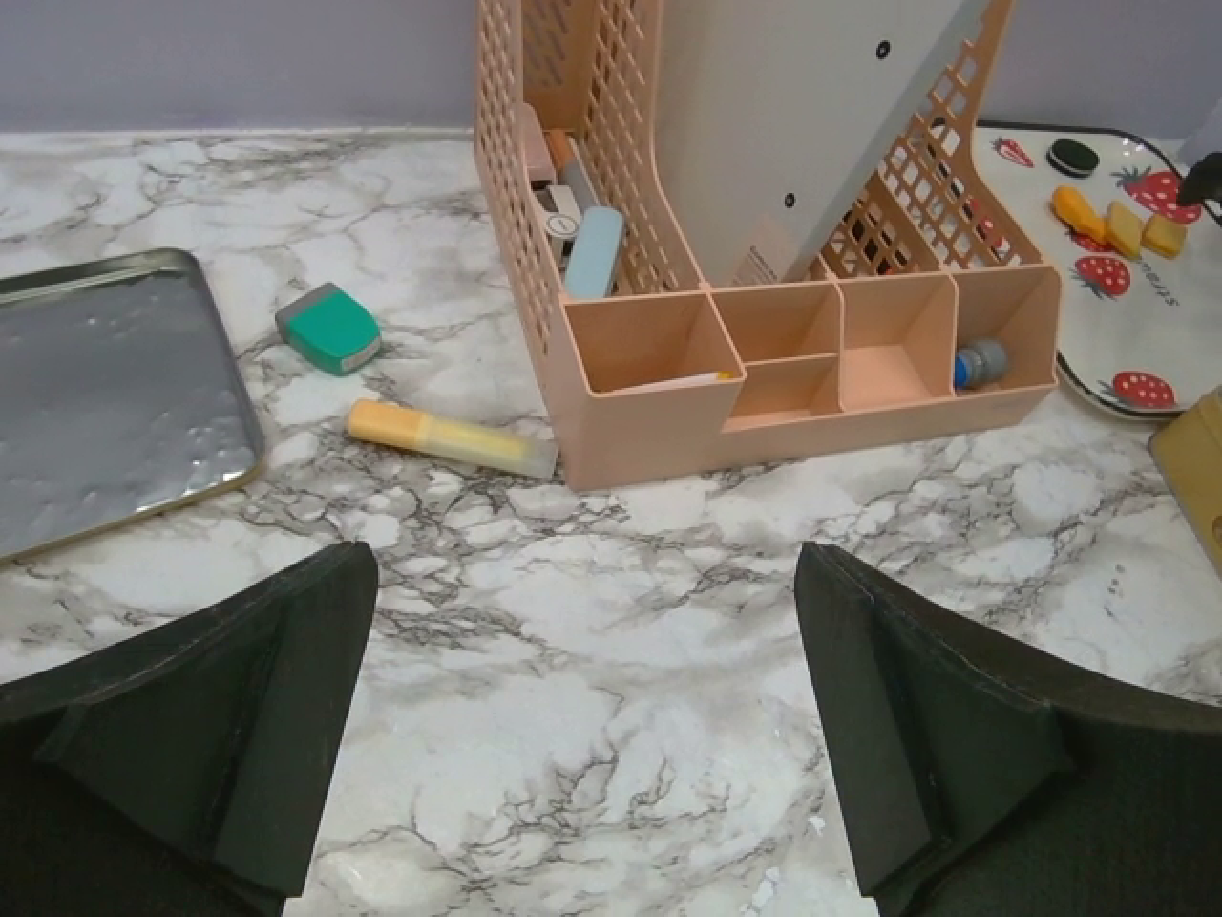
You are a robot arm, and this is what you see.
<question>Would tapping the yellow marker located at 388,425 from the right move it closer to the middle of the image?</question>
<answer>No.</answer>
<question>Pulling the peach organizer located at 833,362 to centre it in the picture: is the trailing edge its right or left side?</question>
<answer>Right.</answer>
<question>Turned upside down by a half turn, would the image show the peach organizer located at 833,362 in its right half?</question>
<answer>No.</answer>
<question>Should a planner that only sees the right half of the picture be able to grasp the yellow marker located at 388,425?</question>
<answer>No.</answer>
